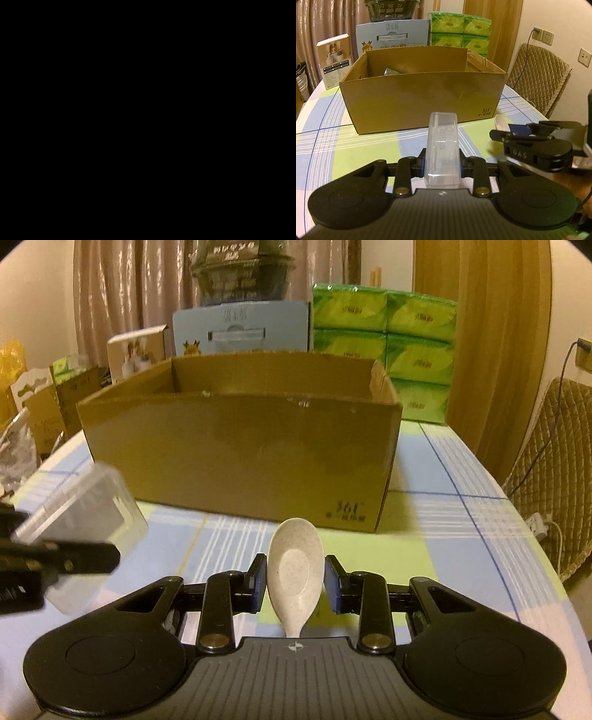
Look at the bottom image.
[INFO] nearer of the pale speckled spoon located at <296, 572> and the cardboard box located at <241, 461>: The pale speckled spoon.
[INFO] nearer of the spot at pixel <438, 481> and the spot at pixel <360, 670>: The spot at pixel <360, 670>.
[INFO] nearer of the spot at pixel <427, 511> and the spot at pixel <99, 480>: The spot at pixel <99, 480>.
[INFO] nearer of the spot at pixel <275, 547> and the spot at pixel <128, 403>: The spot at pixel <275, 547>.
[INFO] estimated depth of the spot at pixel <212, 536>: 26 cm.
[INFO] dist the cardboard box located at <241, 461> to the spot at pixel <275, 547>: 11 cm.
